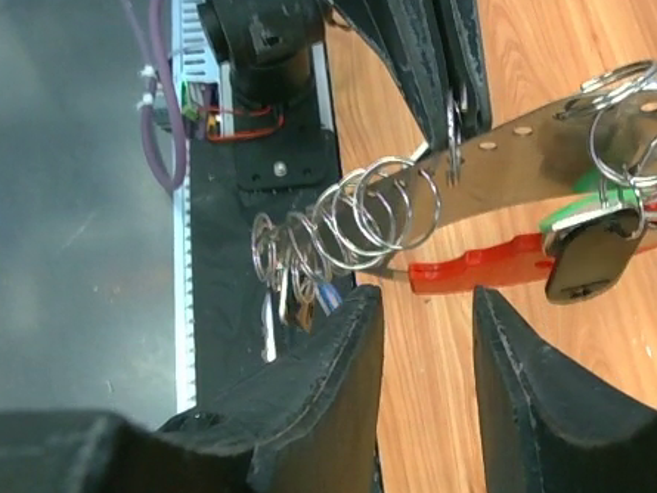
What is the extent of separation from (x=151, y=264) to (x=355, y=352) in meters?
0.419

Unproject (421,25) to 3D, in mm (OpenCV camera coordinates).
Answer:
(19, -46, 128)

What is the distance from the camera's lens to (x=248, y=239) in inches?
19.63

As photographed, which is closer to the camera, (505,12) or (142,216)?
(142,216)

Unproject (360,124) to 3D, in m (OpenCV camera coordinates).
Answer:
(0.029, -0.103, 0.533)

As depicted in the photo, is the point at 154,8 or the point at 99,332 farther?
the point at 154,8

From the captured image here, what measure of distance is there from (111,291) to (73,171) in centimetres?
10.8

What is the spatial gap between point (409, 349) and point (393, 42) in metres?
0.345

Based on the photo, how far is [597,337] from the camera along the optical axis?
455mm

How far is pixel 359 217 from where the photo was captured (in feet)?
0.537

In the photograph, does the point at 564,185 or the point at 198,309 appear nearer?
the point at 564,185

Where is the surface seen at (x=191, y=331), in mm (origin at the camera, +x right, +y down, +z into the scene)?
(-95, 60, 476)

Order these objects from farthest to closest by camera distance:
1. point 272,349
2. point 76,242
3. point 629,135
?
point 76,242 > point 272,349 > point 629,135

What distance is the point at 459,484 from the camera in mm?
428

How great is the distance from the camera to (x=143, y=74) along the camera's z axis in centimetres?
55.7

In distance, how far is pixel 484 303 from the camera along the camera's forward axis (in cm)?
12.4

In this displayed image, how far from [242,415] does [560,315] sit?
43.0 cm

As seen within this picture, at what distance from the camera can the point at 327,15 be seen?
17.51 inches

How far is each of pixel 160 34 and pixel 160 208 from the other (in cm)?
16.7

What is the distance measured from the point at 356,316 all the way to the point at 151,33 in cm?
52.5

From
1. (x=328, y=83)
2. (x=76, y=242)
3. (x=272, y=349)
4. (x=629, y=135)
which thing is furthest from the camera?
(x=328, y=83)

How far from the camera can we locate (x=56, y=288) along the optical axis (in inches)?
19.52

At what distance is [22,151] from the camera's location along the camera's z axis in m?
0.541
